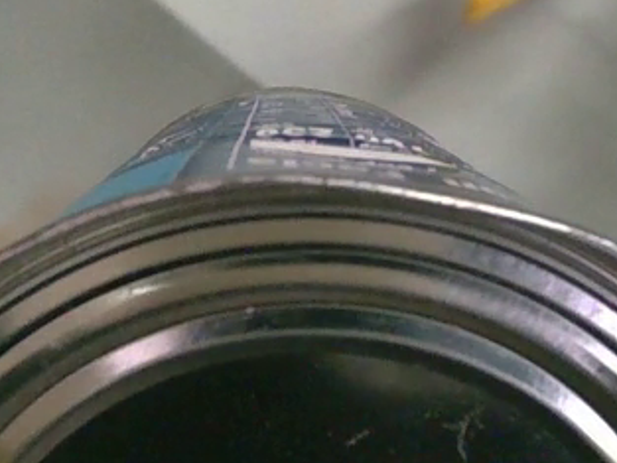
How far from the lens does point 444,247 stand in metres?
0.060

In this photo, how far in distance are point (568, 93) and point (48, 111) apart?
6.86 inches

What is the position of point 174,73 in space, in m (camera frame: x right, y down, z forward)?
(-0.035, -0.042, 0.199)

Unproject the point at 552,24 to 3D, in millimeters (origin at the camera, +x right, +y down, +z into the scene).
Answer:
(71, -60, 218)

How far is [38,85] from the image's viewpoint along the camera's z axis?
25.6 centimetres

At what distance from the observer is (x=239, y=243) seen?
0.189ft

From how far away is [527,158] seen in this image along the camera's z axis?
197 mm

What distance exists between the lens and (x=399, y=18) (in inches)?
7.94

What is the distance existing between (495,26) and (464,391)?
0.558 ft

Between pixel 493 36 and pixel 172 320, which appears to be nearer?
pixel 172 320

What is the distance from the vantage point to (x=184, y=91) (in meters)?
0.202

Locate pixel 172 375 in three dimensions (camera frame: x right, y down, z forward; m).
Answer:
(-0.010, 0.011, 0.059)

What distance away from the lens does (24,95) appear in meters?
0.271

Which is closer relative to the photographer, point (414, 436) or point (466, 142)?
point (414, 436)

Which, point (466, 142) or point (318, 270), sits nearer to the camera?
point (318, 270)

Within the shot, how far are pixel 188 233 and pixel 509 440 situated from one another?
29 mm

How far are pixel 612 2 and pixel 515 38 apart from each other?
42 millimetres

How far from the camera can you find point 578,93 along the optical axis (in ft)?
0.693

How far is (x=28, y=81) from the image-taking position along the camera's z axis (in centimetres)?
26.1

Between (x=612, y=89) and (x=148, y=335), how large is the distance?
0.191 metres
